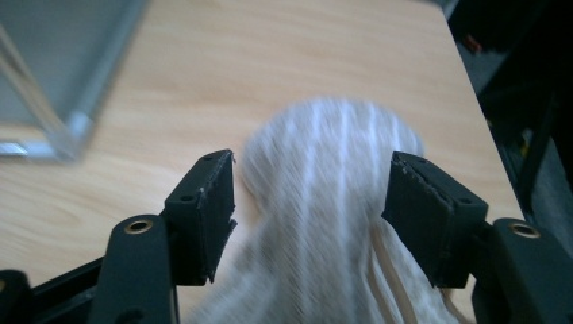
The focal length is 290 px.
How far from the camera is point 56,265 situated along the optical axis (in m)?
0.145

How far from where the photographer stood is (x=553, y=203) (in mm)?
1078

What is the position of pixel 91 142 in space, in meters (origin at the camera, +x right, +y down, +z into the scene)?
(-0.131, -0.013, 0.196)

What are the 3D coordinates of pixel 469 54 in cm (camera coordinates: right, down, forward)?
(111.7, -65.3, 177.3)

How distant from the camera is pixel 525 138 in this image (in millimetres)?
1186

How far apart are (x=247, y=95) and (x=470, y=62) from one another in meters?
1.906

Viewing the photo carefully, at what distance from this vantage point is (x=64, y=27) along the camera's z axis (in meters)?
0.276

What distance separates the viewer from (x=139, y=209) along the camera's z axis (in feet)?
0.558

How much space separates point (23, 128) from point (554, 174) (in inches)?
62.67

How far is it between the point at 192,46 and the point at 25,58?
135mm

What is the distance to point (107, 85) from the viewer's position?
233 millimetres

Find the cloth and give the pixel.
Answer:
[325, 155]

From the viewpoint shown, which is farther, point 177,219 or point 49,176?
point 49,176

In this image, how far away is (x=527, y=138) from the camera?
1180 mm

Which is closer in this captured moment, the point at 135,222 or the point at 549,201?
the point at 135,222

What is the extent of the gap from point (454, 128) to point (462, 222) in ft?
0.737

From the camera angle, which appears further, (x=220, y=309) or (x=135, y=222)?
(x=220, y=309)

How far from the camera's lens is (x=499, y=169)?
23.4cm
